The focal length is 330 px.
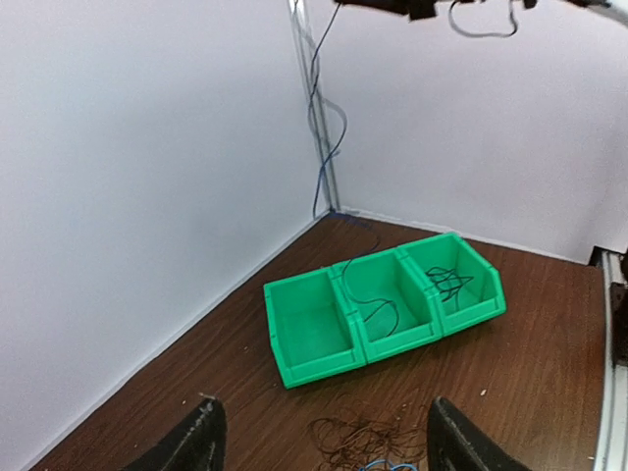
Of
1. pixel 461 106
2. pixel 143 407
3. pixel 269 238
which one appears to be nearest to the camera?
pixel 143 407

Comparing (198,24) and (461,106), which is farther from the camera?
(461,106)

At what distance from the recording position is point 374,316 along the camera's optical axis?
0.553 metres

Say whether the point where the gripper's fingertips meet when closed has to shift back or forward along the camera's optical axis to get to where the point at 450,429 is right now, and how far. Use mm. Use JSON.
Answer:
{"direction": "back", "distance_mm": 21}

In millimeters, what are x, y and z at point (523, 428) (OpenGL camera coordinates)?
(259, -235, -326)

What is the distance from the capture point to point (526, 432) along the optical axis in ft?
1.049

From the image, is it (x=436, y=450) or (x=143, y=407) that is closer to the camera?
(x=436, y=450)

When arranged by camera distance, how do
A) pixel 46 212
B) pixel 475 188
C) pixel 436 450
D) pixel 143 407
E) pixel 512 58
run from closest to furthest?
pixel 436 450, pixel 46 212, pixel 143 407, pixel 512 58, pixel 475 188

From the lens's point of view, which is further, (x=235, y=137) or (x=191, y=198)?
(x=235, y=137)

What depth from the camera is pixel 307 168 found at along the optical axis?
850mm

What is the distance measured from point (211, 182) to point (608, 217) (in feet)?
2.728

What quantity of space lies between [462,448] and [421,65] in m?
0.713

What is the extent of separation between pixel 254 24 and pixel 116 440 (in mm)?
850

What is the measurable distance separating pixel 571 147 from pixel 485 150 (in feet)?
0.619

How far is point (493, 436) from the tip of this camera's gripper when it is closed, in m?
0.372

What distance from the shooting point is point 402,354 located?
0.476m

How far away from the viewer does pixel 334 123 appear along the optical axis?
818mm

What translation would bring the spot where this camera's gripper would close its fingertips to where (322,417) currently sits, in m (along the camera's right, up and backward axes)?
(-0.001, -0.183, -0.318)

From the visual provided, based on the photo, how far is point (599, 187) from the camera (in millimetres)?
499

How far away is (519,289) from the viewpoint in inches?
20.87

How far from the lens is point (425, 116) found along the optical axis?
0.667 m

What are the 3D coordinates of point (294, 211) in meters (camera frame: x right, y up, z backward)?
(-0.070, 0.087, -0.841)

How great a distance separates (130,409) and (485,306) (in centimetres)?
60.7

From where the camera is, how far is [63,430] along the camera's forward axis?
16.08 inches

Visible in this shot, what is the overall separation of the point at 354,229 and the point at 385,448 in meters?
0.545

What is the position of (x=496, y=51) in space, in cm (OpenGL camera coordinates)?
(33.4, 37.2, -49.9)

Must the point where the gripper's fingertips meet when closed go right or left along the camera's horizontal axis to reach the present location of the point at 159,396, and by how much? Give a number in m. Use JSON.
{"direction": "left", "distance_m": 0.275}
